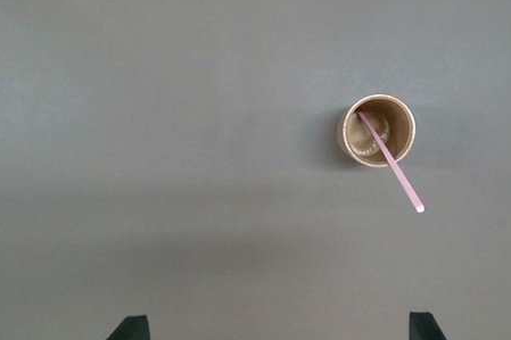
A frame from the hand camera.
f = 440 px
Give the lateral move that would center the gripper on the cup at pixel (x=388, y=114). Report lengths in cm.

right: 11.6 cm

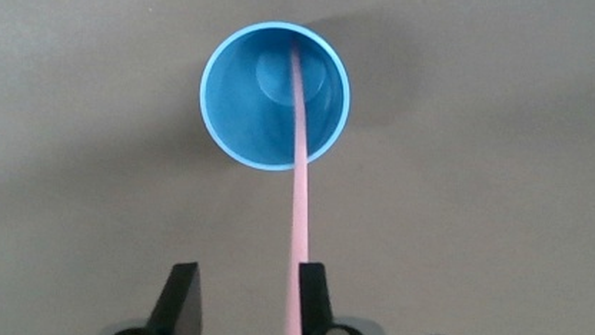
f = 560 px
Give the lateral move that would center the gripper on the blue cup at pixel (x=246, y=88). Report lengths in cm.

left: 1.2 cm

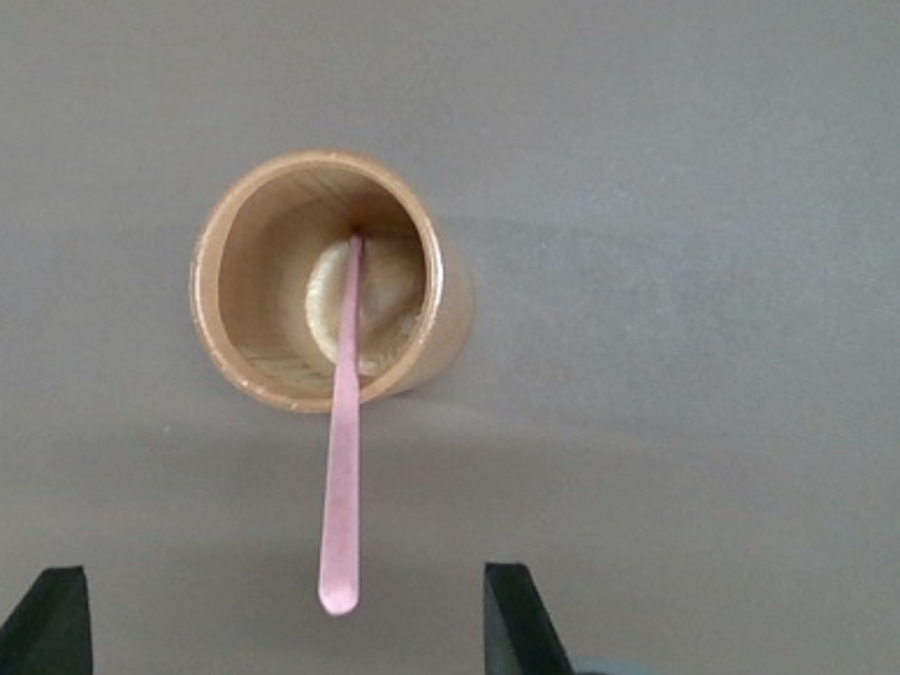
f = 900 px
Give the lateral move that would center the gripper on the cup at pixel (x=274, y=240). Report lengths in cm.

left: 1.4 cm

